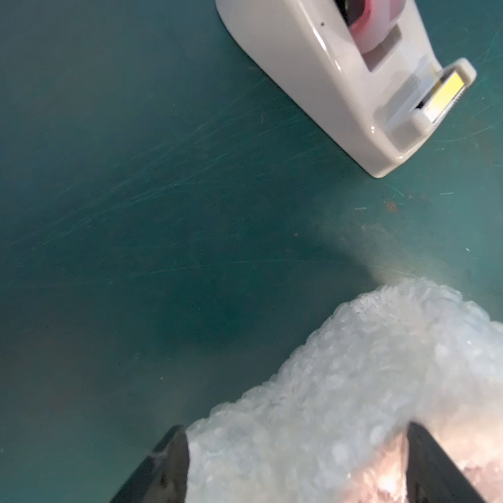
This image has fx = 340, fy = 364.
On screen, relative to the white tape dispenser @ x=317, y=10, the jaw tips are lower.
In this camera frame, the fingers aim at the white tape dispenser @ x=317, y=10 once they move up.
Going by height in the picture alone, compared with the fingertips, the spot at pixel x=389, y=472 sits lower.
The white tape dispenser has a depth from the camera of 117 mm.
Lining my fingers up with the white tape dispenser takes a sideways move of 7 mm to the right.
